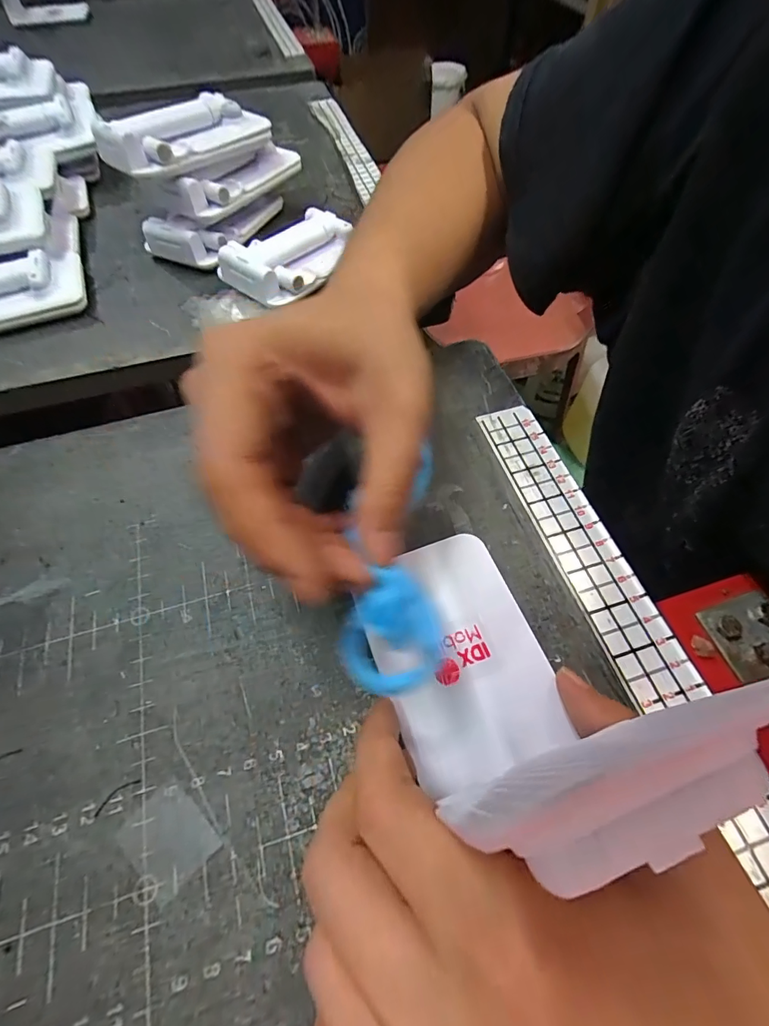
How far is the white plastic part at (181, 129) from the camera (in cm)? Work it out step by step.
Opposite edges: (101, 160), (264, 117)
Real span: about 11.6 cm
Apparent span = sqrt((264 - 101)^2 + (160 - 117)^2) = 169 px
Focal length: about 420 px
Distance from the camera = focal length * real span / apparent span = 420 * 11.6 / 169 = 28.8 cm
